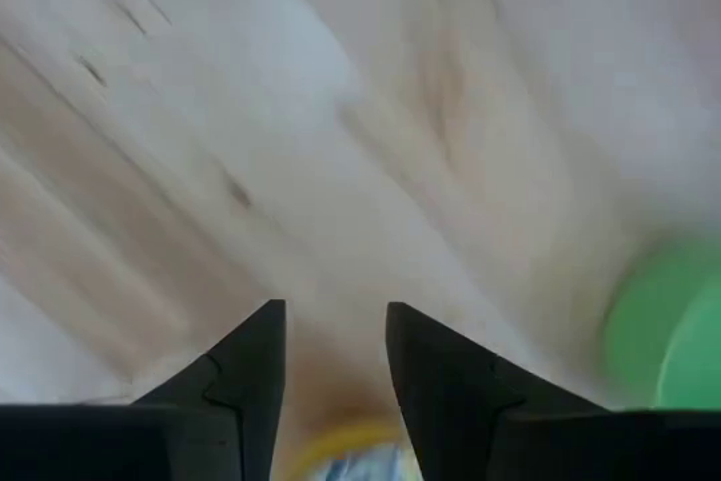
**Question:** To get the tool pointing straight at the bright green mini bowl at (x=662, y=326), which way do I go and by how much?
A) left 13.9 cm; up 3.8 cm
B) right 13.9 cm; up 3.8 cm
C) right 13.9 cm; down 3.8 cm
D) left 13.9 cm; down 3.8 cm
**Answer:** C)

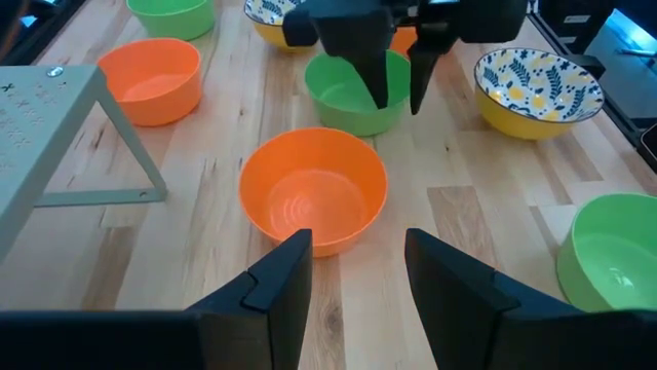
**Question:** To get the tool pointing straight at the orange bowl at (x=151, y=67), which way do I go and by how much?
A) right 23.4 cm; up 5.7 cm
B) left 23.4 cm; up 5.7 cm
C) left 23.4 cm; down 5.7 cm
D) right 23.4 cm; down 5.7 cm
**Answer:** B)

